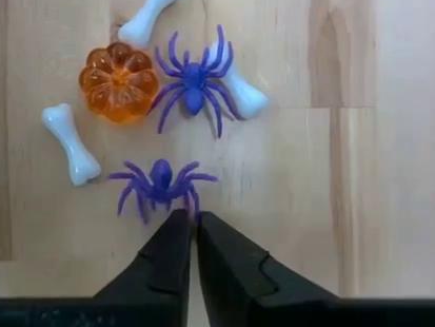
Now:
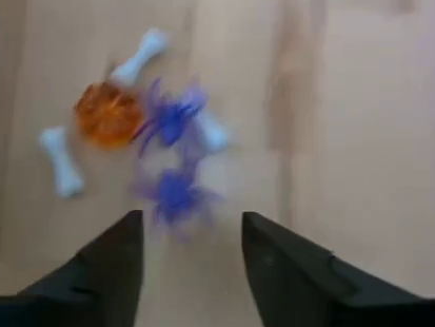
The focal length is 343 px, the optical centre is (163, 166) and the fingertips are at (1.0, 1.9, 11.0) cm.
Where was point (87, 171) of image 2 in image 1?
[101, 151]
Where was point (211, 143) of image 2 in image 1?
[242, 109]
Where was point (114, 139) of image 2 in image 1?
[127, 113]
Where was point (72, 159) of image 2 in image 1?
[82, 140]
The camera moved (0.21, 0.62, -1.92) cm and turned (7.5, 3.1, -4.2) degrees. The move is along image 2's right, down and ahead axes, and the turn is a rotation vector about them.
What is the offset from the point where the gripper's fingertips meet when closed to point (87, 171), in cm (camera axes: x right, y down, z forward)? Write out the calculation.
In image 1: (101, 151)
Lens distortion: small
Corrected for the turn = (101, 151) rotated by (-7.5, -3.1, 4.2) degrees = (81, 191)
Parallax in y = 191 − 171 = 20 px
Pixels from centre = 191 − 166 = 25 px
Depth = (focal length × move down − pixels from centre × move ahead) ÷ parallax = (343 × 0.62 − 25 × (-1.92)) ÷ 20 = (212.66 − (-48)) ÷ 20 = 260.66 ÷ 20 = 13.0 cm
Right of the camera = (x − centre x) × depth ÷ focal length = (87 − 163) × 13.0 ÷ 343 = -2.9 cm
Down from the camera = (y − centre y) × depth ÷ focal length = (171 − 166) × 13.0 ÷ 343 = 0.2 cm
Offset = (right, down, depth) − fingertips = (-2.9, 0.2, 13.0) − (1.0, 1.9, 11.0) = (-3.9, -1.7, 2.0) cm
Between the fingers? no
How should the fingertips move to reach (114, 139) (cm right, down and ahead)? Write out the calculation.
In image 1: (127, 113)
Lens distortion: small
Corrected for the turn = (127, 113) rotated by (-7.5, -3.1, 4.2) degrees = (111, 155)
Parallax in y = 155 − 139 = 16 px
Pixels from centre = 155 − 166 = -11 px
Depth = (focal length × move down − pixels from centre × move ahead) ÷ parallax = (343 × 0.62 − (-11) × (-1.92)) ÷ 16 = (212.66 − 21.12) ÷ 16 = 191.54 ÷ 16 = 12.0 cm
Right of the camera = (x − centre x) × depth ÷ focal length = (114 − 163) × 12.0 ÷ 343 = -1.7 cm
Down from the camera = (y − centre y) × depth ÷ focal length = (139 − 166) × 12.0 ÷ 343 = -0.9 cm
Offset = (right, down, depth) − fingertips = (-1.7, -0.9, 12.0) − (1.0, 1.9, 11.0) = (-2.7, -2.8, 1.0) cm
Between the fingers? no
